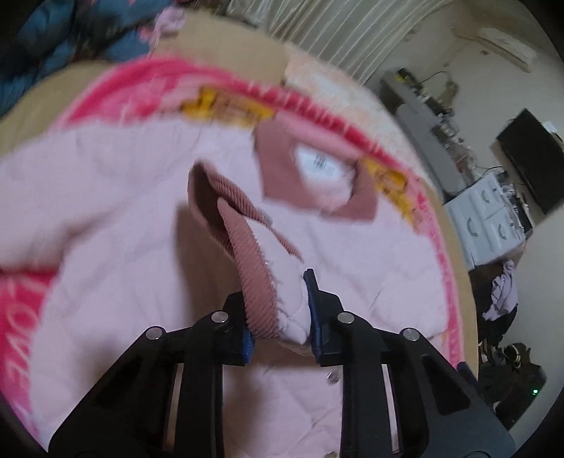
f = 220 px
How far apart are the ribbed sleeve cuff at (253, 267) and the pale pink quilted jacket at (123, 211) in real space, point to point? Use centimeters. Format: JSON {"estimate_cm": 15.2}
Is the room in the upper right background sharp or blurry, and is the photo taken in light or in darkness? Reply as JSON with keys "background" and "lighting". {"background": "blurry", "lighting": "light"}
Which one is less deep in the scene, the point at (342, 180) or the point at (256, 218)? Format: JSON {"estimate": "point at (256, 218)"}
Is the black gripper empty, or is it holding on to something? It is holding on to a piece of pink ribbed fabric.
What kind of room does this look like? A bedroom
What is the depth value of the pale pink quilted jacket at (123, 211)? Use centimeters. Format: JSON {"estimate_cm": 15.8}
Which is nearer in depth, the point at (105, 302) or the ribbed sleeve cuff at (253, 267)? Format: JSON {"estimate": "ribbed sleeve cuff at (253, 267)"}
